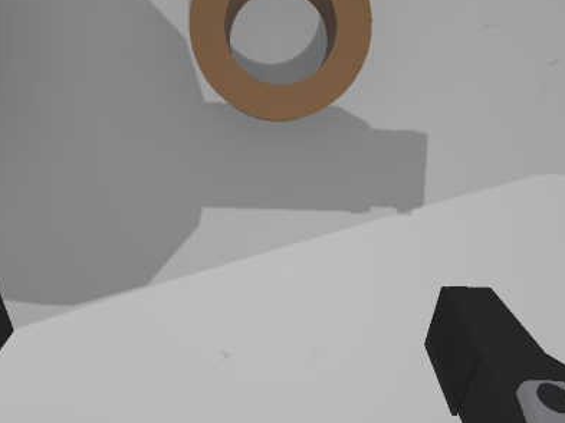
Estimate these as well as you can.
At what distance from the camera does the point at column 526, row 0 appear?
0.135 m
Looking at this photo, what's the depth of the point at column 102, row 125?
0.137 m
The point at column 373, row 242 to the point at column 526, row 0, how far?
0.094 m
Work out how far the point at column 19, row 222 is from the camera's viewpoint.
0.142 m
How far from the camera would you say the point at column 352, row 294 is?
0.152 m
